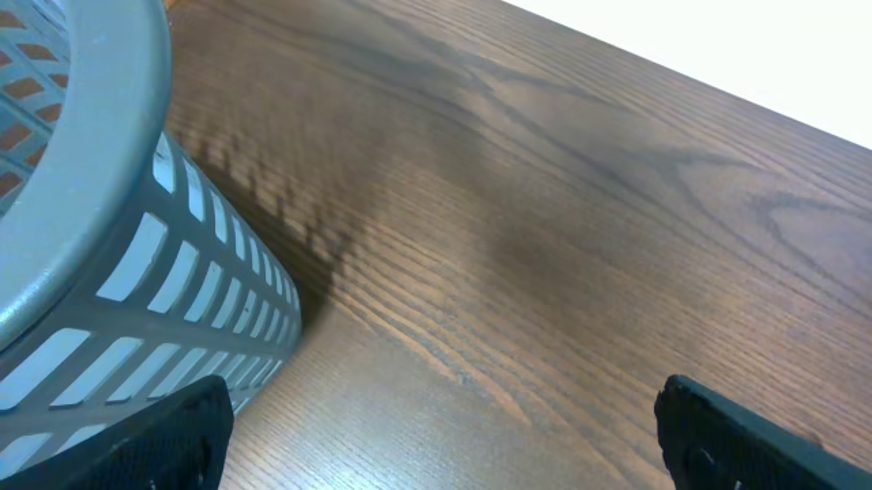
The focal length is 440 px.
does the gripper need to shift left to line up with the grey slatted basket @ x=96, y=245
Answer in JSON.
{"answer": true}
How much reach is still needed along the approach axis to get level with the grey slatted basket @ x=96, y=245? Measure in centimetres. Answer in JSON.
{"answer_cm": 1.8}
